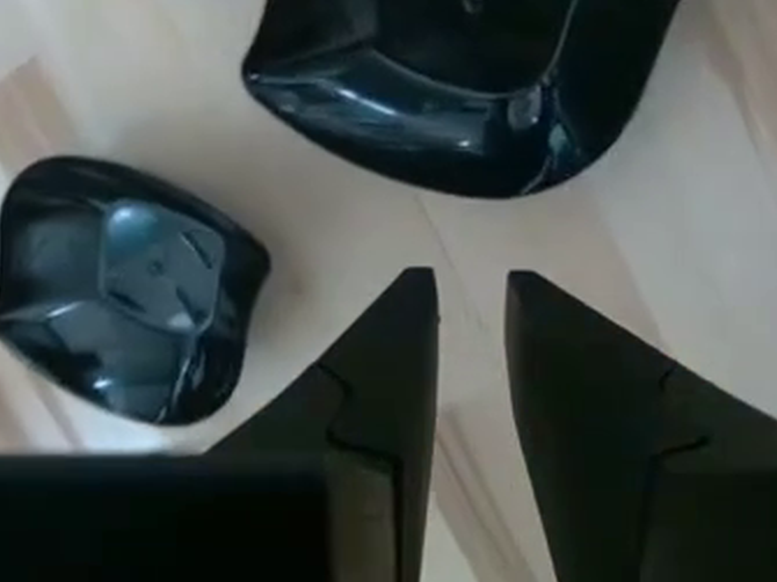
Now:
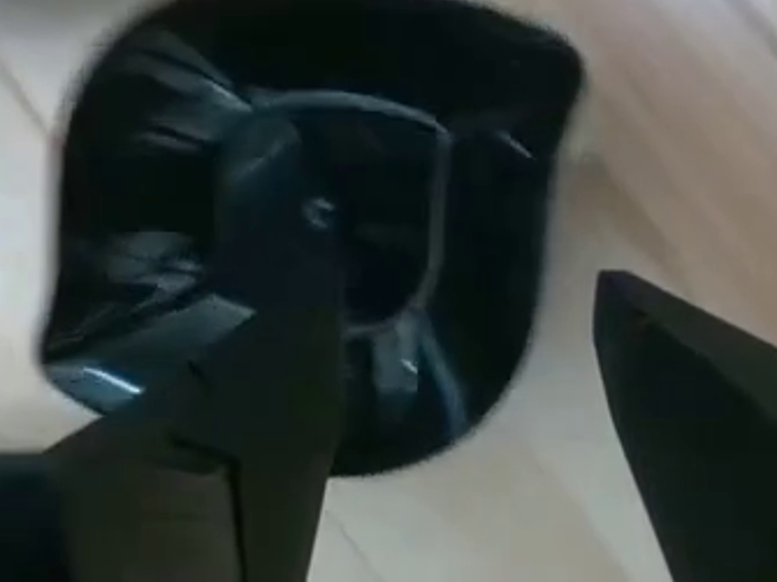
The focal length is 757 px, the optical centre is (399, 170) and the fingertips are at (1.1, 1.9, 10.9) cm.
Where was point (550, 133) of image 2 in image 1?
out of view
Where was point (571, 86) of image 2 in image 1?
out of view
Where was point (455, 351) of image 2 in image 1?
[572, 116]
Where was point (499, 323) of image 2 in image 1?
[610, 106]
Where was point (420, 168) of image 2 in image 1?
out of view
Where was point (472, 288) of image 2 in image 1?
[599, 75]
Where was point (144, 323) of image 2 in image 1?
[325, 62]
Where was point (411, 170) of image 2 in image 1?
out of view
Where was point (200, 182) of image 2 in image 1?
out of view
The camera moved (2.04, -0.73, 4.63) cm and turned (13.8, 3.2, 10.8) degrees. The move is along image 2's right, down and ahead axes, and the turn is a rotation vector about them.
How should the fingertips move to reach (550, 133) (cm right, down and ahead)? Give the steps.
In image 1: out of view, so can't triangulate
Depth ~ 11.9 cm
Right of the camera = (x - centre x) * depth / focal length = (550 - 399) * 11.9 / 757 = 2.4 cm
Down from the camera = (y - centre y) * depth / focal length = (133 - 170) * 11.9 / 757 = -0.6 cm
From the fingertips = (right, down, depth) - fingertips = (2.4, -0.6, 11.9) - (1.1, 1.9, 10.9) = (1.3, -2.5, 1.0) cm
If I closed now, would that point be between the fingertips? no
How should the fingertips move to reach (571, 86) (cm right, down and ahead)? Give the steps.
In image 1: out of view, so can't triangulate
Depth ~ 11.9 cm
Right of the camera = (x - centre x) * depth / focal length = (571 - 399) * 11.9 / 757 = 2.7 cm
Down from the camera = (y - centre y) * depth / focal length = (86 - 170) * 11.9 / 757 = -1.3 cm
From the fingertips = (right, down, depth) - fingertips = (2.7, -1.3, 11.9) - (1.1, 1.9, 10.9) = (1.6, -3.2, 1.0) cm
If I closed now, would that point be between the fingertips? no
